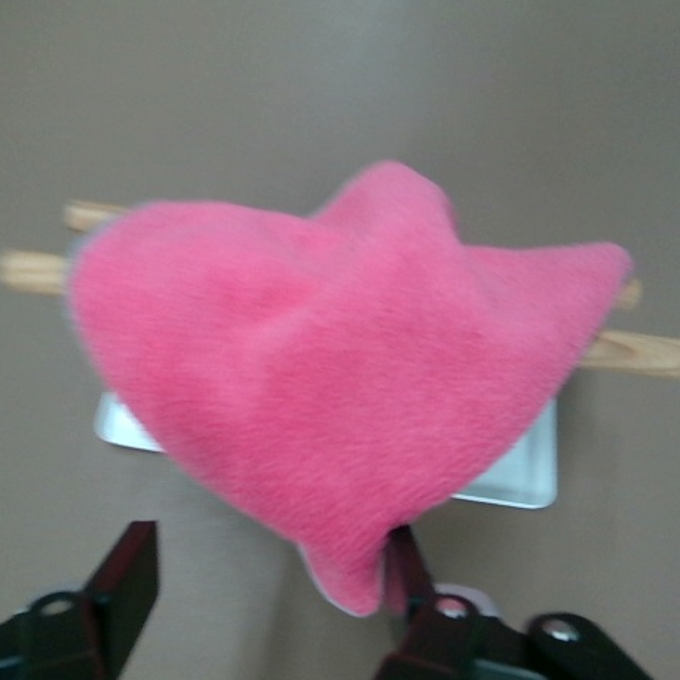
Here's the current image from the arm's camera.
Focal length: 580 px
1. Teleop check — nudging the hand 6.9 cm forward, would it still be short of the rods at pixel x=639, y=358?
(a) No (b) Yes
(a) No
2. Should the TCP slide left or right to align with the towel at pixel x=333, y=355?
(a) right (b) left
(a) right
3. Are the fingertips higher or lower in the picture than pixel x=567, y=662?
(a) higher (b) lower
(a) higher
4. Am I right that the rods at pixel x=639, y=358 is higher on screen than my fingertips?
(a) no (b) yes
(b) yes
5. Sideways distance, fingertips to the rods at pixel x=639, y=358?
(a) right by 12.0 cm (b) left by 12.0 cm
(a) right by 12.0 cm
